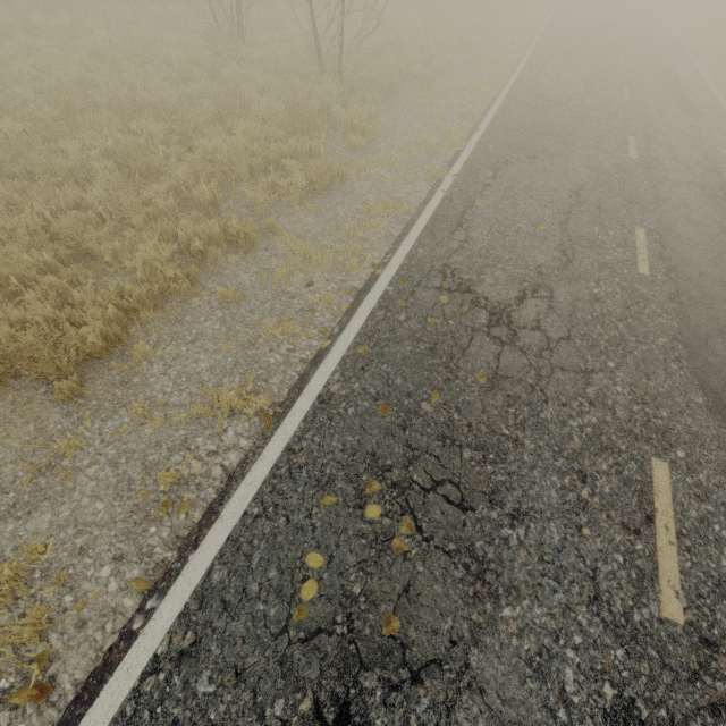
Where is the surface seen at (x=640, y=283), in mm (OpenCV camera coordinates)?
(4337, -1250, 5676)

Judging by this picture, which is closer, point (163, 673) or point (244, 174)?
point (163, 673)

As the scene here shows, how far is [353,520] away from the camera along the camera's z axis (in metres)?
3.18

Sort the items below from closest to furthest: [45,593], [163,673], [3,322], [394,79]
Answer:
1. [163,673]
2. [45,593]
3. [3,322]
4. [394,79]

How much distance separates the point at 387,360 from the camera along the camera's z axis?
14.1 feet

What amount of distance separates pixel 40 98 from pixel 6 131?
2112 millimetres

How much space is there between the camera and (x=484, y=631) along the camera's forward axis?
2.76 meters

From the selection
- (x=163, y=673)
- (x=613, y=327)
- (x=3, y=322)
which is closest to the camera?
(x=163, y=673)

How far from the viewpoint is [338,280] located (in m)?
5.32

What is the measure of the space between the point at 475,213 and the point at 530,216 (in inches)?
40.4

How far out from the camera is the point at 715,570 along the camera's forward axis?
3207 mm

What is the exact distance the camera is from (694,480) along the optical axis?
3.71m

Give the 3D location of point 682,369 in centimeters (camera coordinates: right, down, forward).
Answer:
(409, 8, 465)

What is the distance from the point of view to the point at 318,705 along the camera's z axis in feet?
8.01

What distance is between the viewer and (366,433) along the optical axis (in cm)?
370

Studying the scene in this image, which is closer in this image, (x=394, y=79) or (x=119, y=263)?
(x=119, y=263)

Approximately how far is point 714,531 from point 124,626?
515cm

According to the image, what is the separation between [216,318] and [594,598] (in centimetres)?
484

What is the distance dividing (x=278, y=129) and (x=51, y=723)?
361 inches

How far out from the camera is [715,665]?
278cm

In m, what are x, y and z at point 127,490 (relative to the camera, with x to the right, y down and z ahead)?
(-2.15, 1.17, 3.32)

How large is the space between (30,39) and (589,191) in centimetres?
1330
